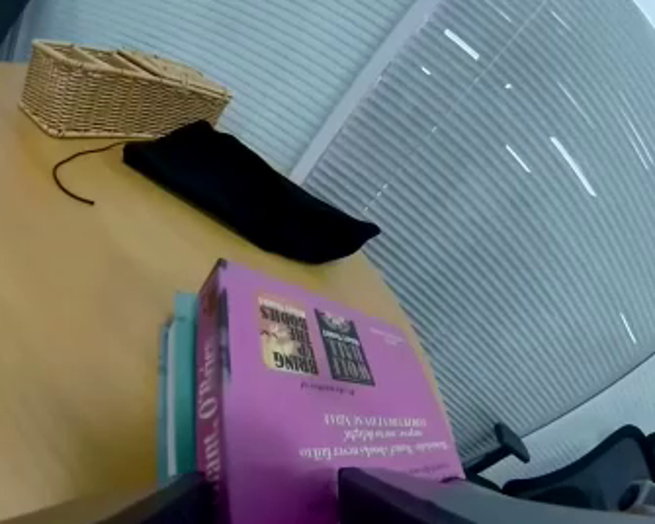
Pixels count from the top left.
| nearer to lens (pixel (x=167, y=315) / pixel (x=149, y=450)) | Pixel (x=149, y=450) |
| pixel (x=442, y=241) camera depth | 679mm |
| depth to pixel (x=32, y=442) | 75mm |
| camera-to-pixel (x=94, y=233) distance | 194mm |
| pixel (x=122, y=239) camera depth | 210mm |
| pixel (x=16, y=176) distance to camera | 178mm |
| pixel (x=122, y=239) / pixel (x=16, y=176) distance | 124mm |
